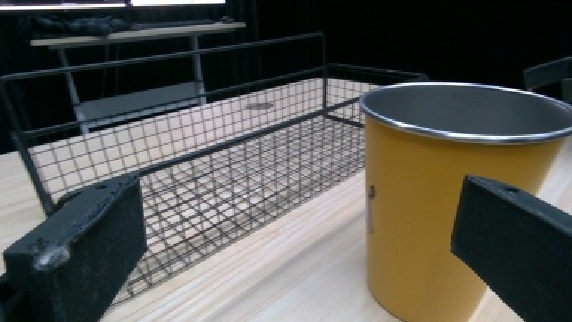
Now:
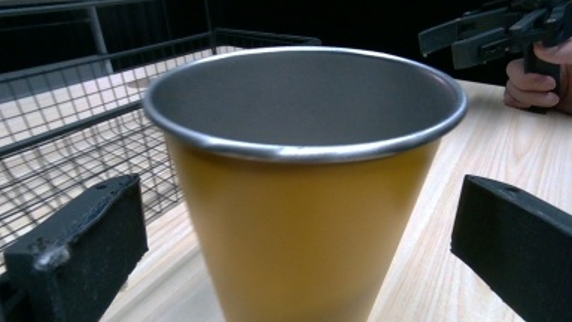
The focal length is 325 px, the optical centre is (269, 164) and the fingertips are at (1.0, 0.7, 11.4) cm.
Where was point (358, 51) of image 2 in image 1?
[489, 86]
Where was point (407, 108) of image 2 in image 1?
[533, 126]
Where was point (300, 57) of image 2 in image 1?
[442, 89]
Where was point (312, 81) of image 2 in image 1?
[450, 107]
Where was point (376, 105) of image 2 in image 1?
[503, 125]
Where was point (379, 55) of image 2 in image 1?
[506, 90]
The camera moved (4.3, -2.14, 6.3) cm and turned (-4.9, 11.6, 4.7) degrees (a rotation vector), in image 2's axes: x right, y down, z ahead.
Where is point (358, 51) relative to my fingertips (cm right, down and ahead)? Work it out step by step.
Match in image 1: (489, 86)
Lens distortion: too large to triangulate
Depth ~ 12.0 cm
Right of the camera = (x - centre x) * depth / focal length = (358 - 269) * 12.0 / 325 = 3.3 cm
Down from the camera = (y - centre y) * depth / focal length = (51 - 164) * 12.0 / 325 = -4.2 cm
Offset = (right, down, depth) - fingertips = (3.3, -4.2, 12.0) - (1.0, 0.7, 11.4) = (2.3, -4.9, 0.6) cm
Between the fingers? no
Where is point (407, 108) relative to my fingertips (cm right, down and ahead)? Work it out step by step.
Match in image 1: (533, 126)
Lens distortion: small, but the point shifts too little to triangulate reliably
Depth ~ 10.6 cm
Right of the camera = (x - centre x) * depth / focal length = (407 - 269) * 10.6 / 325 = 4.5 cm
Down from the camera = (y - centre y) * depth / focal length = (108 - 164) * 10.6 / 325 = -1.8 cm
Offset = (right, down, depth) - fingertips = (4.5, -1.8, 10.6) - (1.0, 0.7, 11.4) = (3.5, -2.5, -0.8) cm
Between the fingers? no
